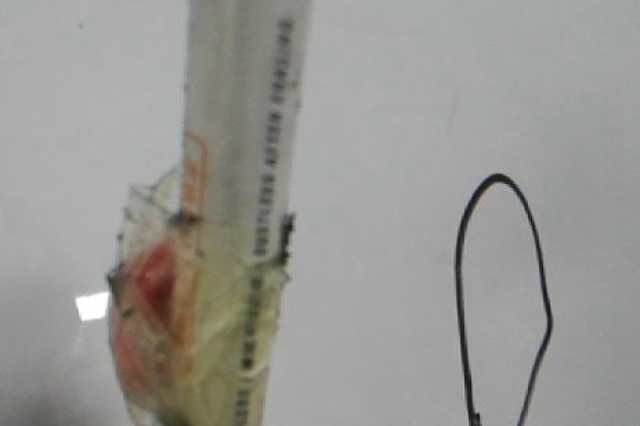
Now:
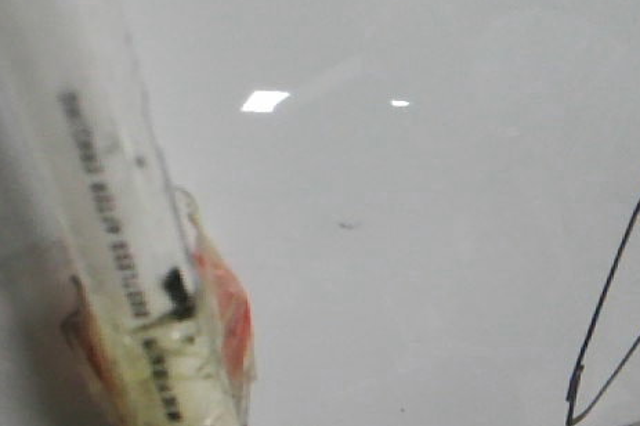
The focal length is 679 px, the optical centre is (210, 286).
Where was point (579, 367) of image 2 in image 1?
[474, 416]
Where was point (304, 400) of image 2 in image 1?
out of view
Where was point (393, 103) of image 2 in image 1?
hidden
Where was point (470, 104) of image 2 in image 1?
hidden
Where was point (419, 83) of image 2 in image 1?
hidden
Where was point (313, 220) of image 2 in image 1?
hidden
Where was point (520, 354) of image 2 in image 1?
[397, 419]
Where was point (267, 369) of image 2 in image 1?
out of view
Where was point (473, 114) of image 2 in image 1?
hidden
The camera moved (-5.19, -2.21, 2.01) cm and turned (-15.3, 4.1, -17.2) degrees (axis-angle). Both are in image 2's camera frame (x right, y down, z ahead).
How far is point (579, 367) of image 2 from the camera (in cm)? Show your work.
In image 1: (474, 416)
Lens distortion: small
Without the rotation = (474, 416) rotated by (15.3, -4.1, 17.2) degrees = (392, 296)
Disparity in x = 392 - 579 = -187 px
Pixels from centre = 392 - 210 = 182 px
Depth = (focal length * move right - pixels from centre * move ahead) / disparity = (679 * (-5.19) - 182 * 2.01) / (-187) = (-3524.01 - 365.82) / (-187) = -3889.83 / (-187) = 20.8 cm
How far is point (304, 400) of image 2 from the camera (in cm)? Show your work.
In image 1: out of view, so can't triangulate
Estimated depth ≈ 15.2 cm
